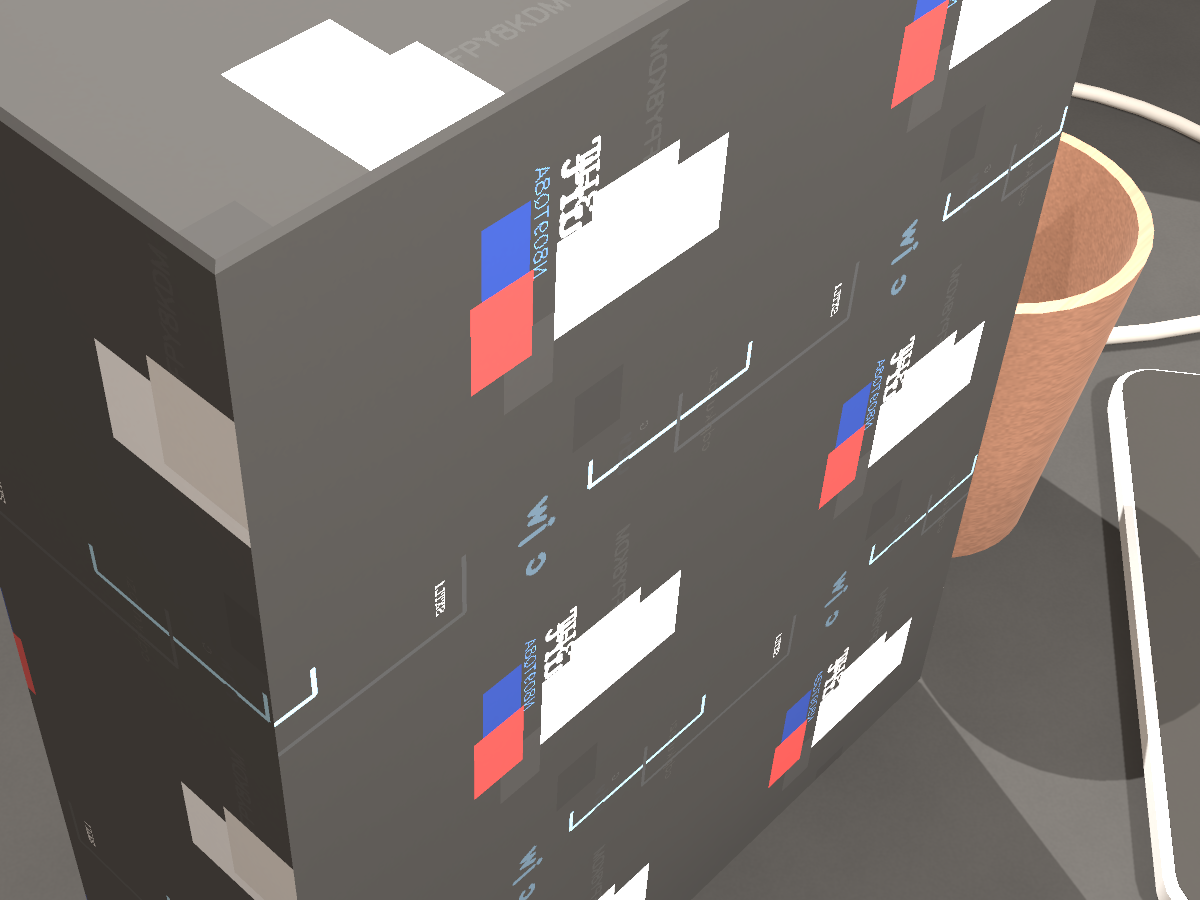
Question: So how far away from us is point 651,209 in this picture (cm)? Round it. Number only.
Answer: 22

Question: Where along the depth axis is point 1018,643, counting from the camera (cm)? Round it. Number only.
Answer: 41

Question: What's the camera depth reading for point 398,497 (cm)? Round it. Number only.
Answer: 21

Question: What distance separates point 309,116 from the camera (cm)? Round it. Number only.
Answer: 18

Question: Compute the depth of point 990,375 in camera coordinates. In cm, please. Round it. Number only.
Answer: 34

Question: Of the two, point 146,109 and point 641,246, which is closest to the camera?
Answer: point 146,109

